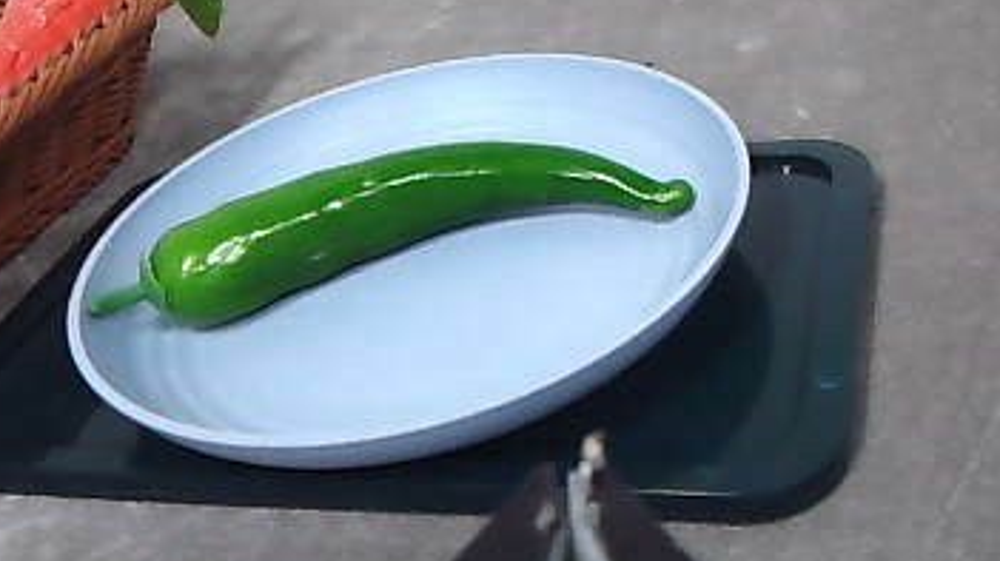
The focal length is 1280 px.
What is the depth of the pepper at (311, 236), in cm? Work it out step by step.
Real size ≈ 14.4 cm
Edge pixels: (140, 277), (619, 163)
Size in pixels = √((619 - 140)² + (277 - 163)²) = 492 px
Distance from the camera = focal length · real size / size in pixels = 1280 · 14.4 / 492 = 37.5 cm
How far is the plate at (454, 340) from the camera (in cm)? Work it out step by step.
Real size ≈ 18.9 cm
Edge pixels: (81, 373), (745, 152)
Size in pixels = √((745 - 81)² + (373 - 152)²) = 700 px
Distance from the camera = focal length · real size / size in pixels = 1280 · 18.9 / 700 = 34.6 cm
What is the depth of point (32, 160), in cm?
44.2
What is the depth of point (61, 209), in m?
0.475
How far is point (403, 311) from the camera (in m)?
0.371
